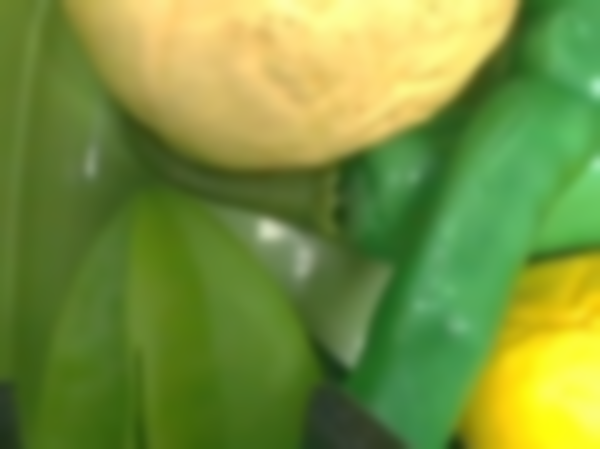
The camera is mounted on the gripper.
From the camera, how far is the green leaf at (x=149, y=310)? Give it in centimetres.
15 centimetres
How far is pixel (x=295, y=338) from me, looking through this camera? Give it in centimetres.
16 centimetres
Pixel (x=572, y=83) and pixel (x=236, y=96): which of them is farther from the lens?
pixel (x=572, y=83)
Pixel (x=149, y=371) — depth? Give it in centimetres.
15 centimetres
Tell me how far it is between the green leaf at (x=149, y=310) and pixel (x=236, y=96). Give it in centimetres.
4 centimetres
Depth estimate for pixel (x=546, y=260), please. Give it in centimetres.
19 centimetres
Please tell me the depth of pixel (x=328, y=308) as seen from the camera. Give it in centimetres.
20 centimetres
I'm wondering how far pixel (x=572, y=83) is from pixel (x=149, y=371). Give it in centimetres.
9 centimetres
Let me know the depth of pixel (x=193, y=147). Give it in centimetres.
15 centimetres
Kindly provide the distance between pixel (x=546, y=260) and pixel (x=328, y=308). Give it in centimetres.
4 centimetres
